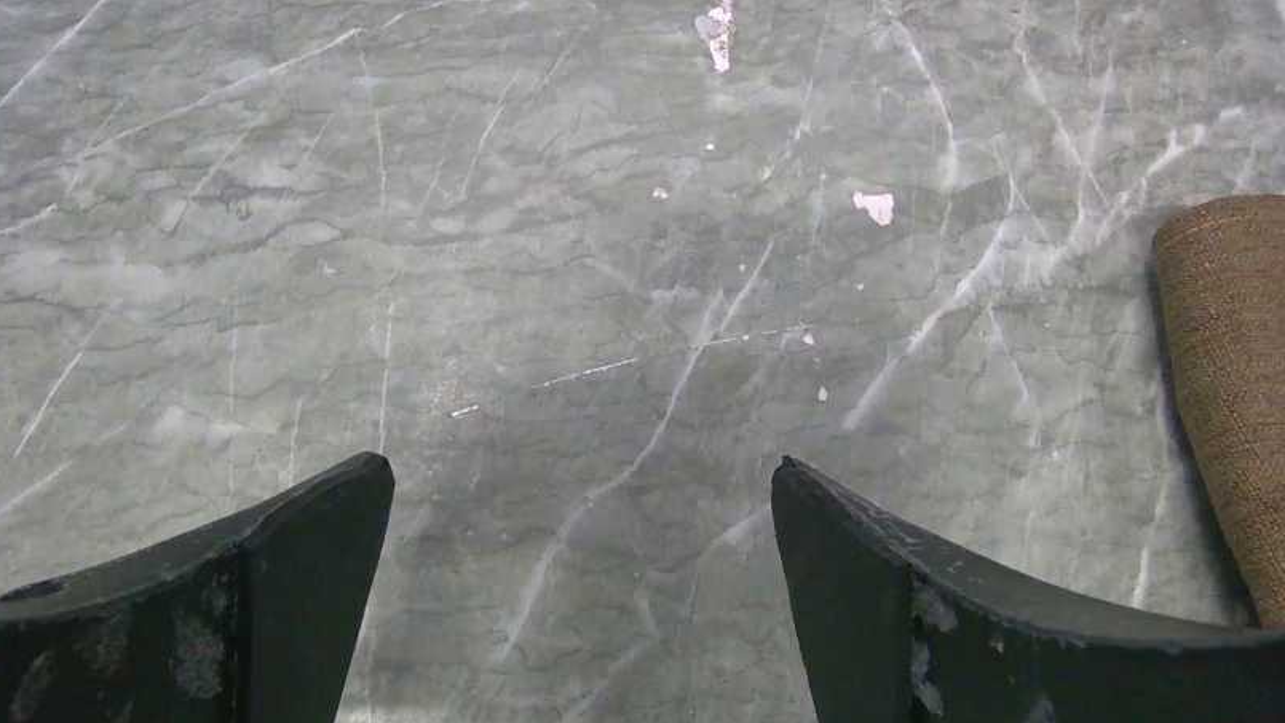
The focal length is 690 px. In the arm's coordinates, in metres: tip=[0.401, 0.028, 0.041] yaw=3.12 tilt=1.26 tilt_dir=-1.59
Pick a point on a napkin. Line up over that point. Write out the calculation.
Napkin: pixel (1225, 383)
Where the gripper would land: (582, 494)
Error right in the picture ≈ 0.157 m
Error up in the picture ≈ 0.024 m
Picture right, in the arm's axes = (cos(yaw), sin(yaw)) = (cos(3.12), sin(3.12)) = (-1.000, 0.022)
Picture up, in the arm's axes = (-sin(yaw), cos(yaw)) = (-0.022, -1.000)
Move = error right × picture right + error up × picture up = 0.157 × (-1.000, 0.022) + 0.024 × (-0.022, -1.000) = (-0.158, -0.021) m
New position = tip + move = (0.401, 0.028) + (-0.158, -0.021) = (0.243, 0.007) m
Distance to move = √((-0.158)² + (-0.021)²) = 0.159 m
Already lined up (within 0.02 m)? 0.159 ≥ 0.02, so no
